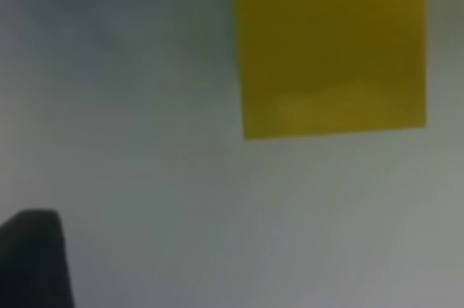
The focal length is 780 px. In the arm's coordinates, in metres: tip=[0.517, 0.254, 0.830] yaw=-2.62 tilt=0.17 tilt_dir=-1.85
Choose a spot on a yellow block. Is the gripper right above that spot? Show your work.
Yellow block: pixel (329, 3)
Going straight down, the gripper lands at: (313, 118)
Error right in the image: about 0.004 m
Error up in the image: about 0.025 m
Image right, in the arm's axes = (cos(yaw), sin(yaw)) = (cos(-2.62), sin(-2.62)) = (-0.867, -0.498)
Image up, in the arm's axes = (-sin(yaw), cos(yaw)) = (0.498, -0.867)
Move = error right * image right + error up * image up = 0.004 * (-0.867, -0.498) + 0.025 * (0.498, -0.867) = (0.009, -0.024) m
New position = tip + move = (0.517, 0.254) + (0.009, -0.024) = (0.526, 0.230) m
Distance to move = sqrt(0.009^2 + (-0.024)^2) = 0.026 m
Lined up (within 0.02 m)? 0.026 >= 0.02, so no
